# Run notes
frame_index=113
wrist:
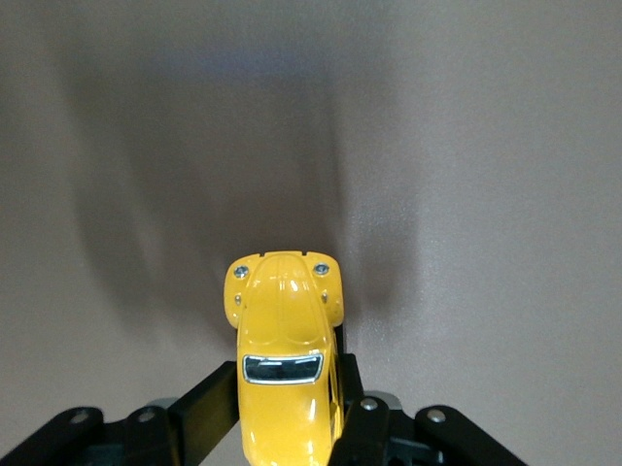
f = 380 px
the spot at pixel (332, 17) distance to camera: 13.7cm
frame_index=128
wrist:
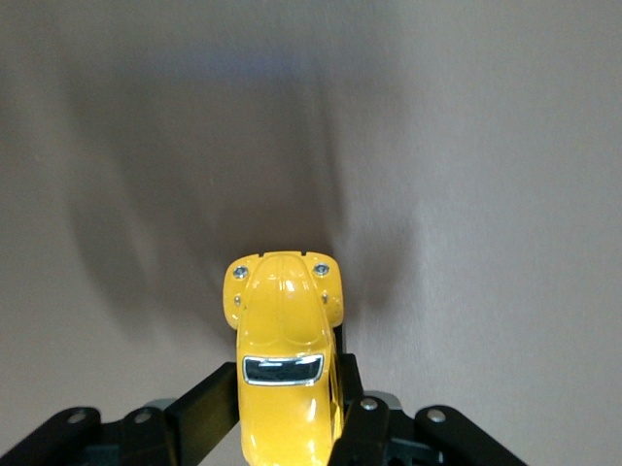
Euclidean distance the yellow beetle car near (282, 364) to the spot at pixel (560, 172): 12.6cm
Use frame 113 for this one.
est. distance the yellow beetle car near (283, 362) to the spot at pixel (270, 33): 12.1cm
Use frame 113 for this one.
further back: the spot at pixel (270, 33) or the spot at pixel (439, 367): the spot at pixel (439, 367)
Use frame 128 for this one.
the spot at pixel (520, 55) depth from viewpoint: 13.4cm
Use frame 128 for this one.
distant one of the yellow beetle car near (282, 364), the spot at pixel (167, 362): the spot at pixel (167, 362)
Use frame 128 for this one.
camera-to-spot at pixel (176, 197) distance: 15.3cm
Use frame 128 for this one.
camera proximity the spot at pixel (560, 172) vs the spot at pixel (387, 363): the spot at pixel (560, 172)
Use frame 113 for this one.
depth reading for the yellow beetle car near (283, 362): 13.3cm
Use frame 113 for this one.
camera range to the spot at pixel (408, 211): 15.2cm
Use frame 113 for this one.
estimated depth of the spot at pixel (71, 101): 14.9cm
